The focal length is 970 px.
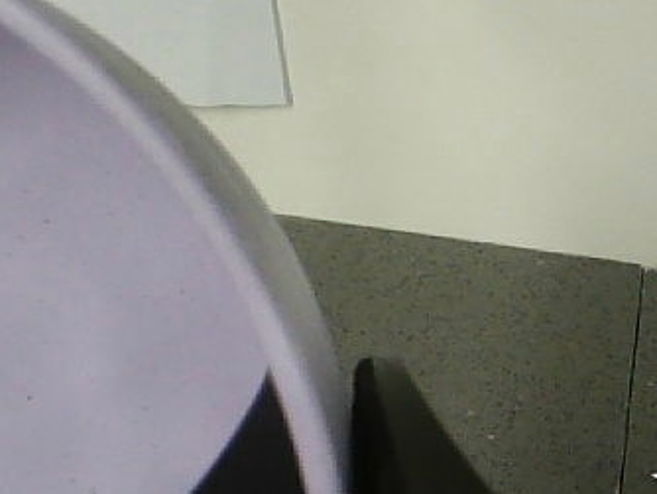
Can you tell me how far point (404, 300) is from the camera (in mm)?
651

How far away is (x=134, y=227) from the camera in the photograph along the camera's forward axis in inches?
5.38

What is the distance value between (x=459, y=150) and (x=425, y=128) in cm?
2.6

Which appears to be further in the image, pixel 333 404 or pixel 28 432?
pixel 28 432

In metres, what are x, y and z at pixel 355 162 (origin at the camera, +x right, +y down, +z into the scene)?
(0.017, -0.058, 0.660)

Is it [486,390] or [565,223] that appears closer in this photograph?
[486,390]

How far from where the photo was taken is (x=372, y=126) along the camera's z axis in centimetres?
63.1

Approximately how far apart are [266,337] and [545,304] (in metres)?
0.561

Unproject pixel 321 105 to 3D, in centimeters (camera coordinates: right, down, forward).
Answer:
(-0.5, -9.2, 63.1)

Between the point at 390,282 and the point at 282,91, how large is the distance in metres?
0.148

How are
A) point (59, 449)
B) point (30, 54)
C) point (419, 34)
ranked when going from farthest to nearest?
point (419, 34) > point (59, 449) > point (30, 54)

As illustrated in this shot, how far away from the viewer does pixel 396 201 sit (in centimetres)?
67.4

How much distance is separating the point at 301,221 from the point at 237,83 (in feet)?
0.415

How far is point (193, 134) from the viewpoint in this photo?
0.100m

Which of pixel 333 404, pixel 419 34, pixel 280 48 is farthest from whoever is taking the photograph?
pixel 280 48

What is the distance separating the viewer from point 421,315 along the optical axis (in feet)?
2.100

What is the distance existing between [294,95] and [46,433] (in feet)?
1.633

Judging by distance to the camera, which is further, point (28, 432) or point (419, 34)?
point (419, 34)

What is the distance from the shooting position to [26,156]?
0.450 feet

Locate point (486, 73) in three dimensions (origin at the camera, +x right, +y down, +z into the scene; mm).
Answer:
(93, -102, 571)

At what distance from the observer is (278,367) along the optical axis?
8.8cm

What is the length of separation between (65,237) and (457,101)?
1.555 ft

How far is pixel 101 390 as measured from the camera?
0.485ft
